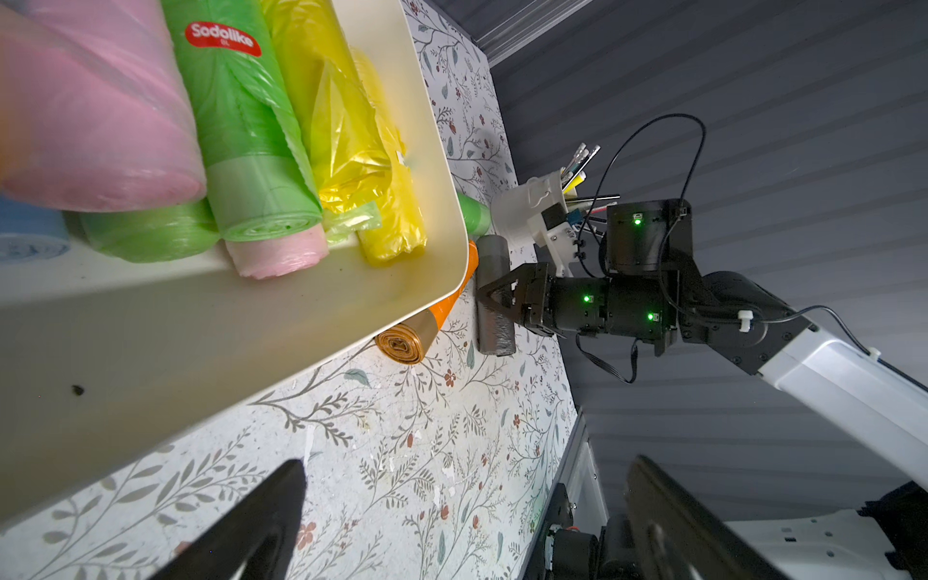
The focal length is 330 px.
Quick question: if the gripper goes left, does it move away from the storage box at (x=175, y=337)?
No.
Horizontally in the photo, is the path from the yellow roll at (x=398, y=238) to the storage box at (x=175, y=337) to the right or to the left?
Left.
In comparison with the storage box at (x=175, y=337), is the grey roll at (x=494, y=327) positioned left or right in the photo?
Right.
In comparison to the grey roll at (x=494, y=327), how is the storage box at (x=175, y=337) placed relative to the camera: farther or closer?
Closer.
